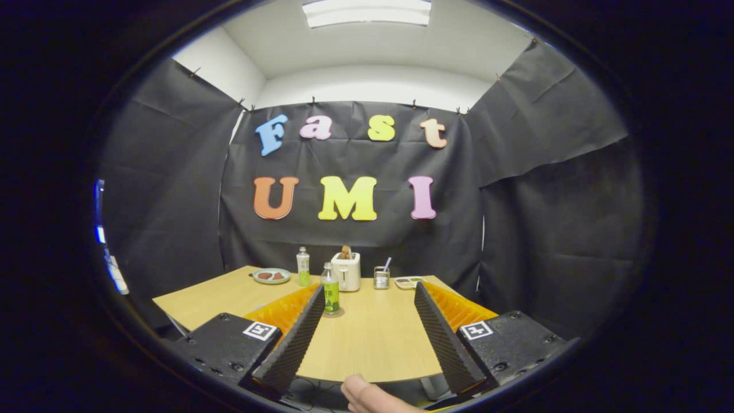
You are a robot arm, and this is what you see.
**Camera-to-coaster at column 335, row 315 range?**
504 millimetres.

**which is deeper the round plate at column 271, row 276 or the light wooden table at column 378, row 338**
The round plate.

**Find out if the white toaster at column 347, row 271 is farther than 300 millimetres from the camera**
Yep.

